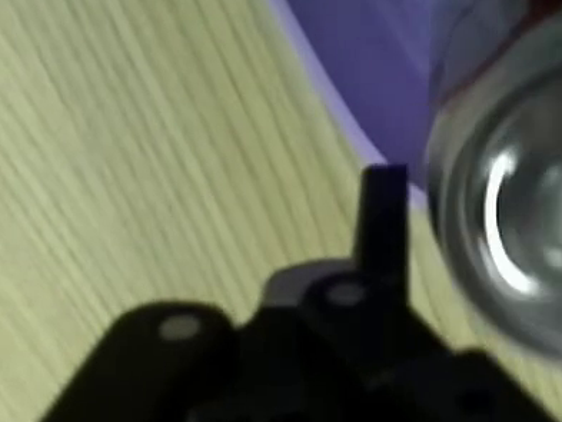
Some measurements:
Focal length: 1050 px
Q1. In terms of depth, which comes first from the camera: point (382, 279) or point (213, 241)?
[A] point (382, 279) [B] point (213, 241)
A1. A

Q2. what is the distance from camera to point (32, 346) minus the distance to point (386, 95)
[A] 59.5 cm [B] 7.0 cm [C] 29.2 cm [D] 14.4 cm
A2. B

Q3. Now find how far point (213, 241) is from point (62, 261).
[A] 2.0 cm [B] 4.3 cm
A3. B

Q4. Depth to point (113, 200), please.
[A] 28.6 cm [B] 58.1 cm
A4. A

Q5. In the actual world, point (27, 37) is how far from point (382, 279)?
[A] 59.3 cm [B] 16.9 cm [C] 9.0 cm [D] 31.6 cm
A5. B

